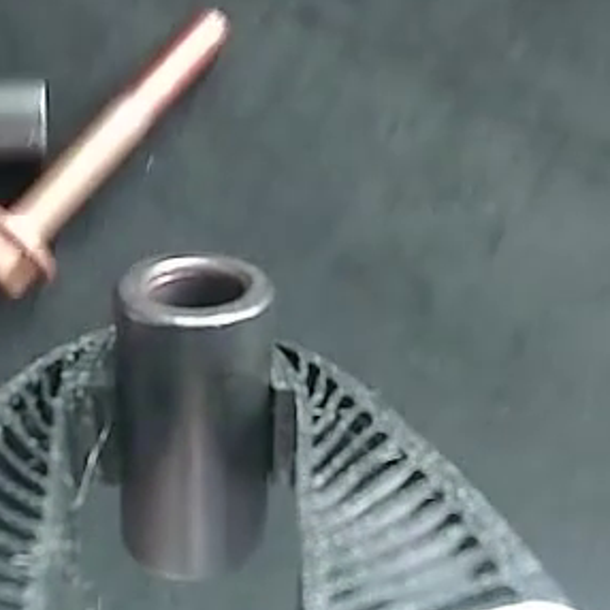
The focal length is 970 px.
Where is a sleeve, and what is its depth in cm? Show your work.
Location: (188, 448)
Edges: (193, 254), (193, 579)
Apparent span = 579 - 254 = 325 px
Actual span: about 4.1 cm
Distance from the camera = focal length * actual span / apparent span = 970 * 4.1 / 325 = 12.2 cm
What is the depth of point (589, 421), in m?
0.228
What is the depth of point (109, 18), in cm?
22.3
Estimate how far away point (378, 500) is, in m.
0.097
